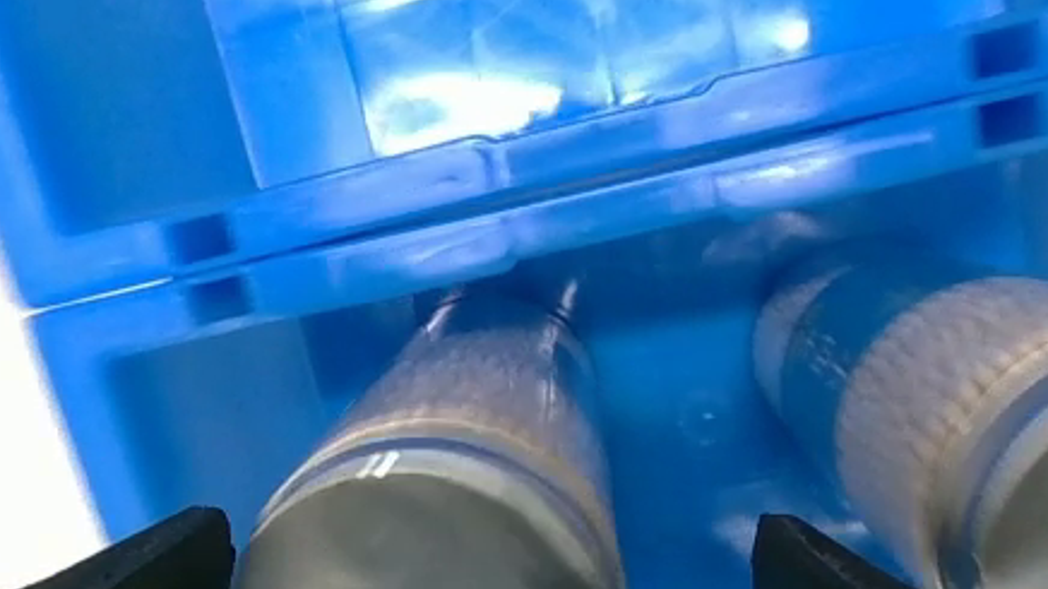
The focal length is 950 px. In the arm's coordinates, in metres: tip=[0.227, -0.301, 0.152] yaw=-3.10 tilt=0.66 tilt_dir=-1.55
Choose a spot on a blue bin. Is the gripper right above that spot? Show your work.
Blue bin: pixel (198, 383)
Going straight down, the gripper lands at: (486, 533)
Gap right in the image ≈ -0.063 m
Gap up in the image ≈ 0.014 m
Image right, in the arm's axes = (cos(yaw), sin(yaw)) = (cos(-3.10), sin(-3.10)) = (-0.999, -0.042)
Image up, in the arm's axes = (-sin(yaw), cos(yaw)) = (0.042, -0.999)
Move = gap right × image right + gap up × image up = -0.063 × (-0.999, -0.042) + 0.014 × (0.042, -0.999) = (0.064, -0.011) m
New position = tip + move = (0.227, -0.301) + (0.064, -0.011) = (0.291, -0.312) m
Distance to move = √(0.064² + (-0.011)²) = 0.065 m
Lined up (within 0.02 m)? 0.065 ≥ 0.02, so no
